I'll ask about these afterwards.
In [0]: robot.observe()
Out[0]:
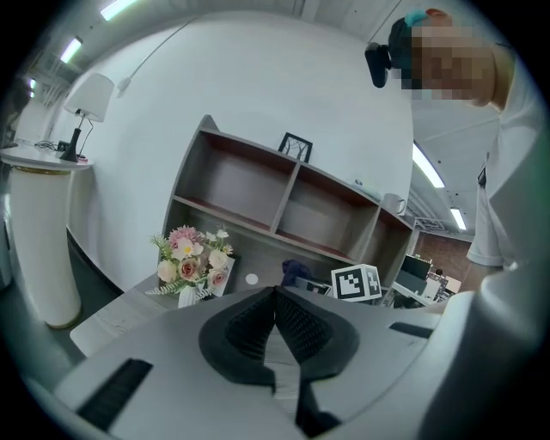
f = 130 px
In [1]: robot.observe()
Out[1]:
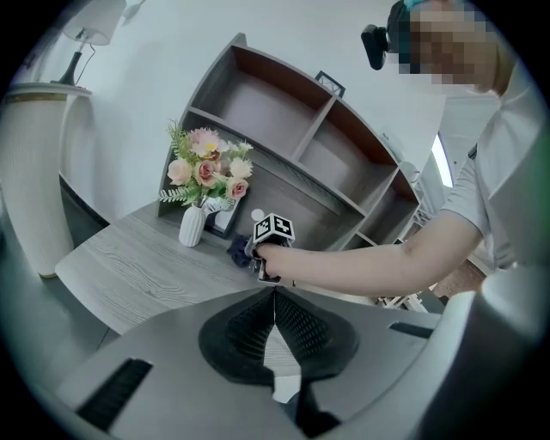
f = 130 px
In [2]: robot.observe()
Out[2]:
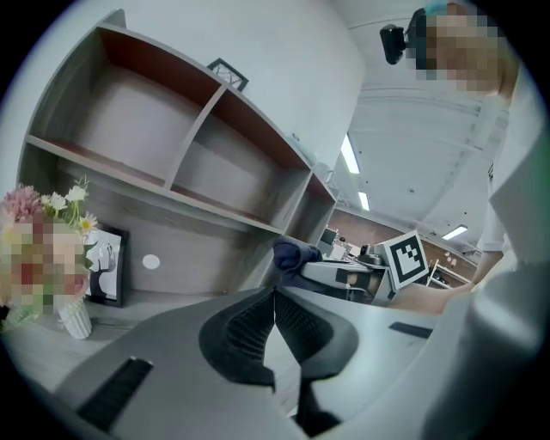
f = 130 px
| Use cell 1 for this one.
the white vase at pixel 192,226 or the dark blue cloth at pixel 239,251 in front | The white vase |
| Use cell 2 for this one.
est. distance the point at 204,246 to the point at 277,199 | 28.0 cm |
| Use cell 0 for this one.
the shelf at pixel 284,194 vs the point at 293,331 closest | The point at 293,331 |
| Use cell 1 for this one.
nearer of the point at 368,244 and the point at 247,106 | The point at 247,106 |
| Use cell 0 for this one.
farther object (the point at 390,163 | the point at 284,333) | The point at 390,163 |
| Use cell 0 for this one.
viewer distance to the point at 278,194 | 46.4 cm |
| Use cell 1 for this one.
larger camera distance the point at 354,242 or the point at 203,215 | The point at 354,242 |
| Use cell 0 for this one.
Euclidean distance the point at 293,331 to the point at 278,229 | 38.1 cm |
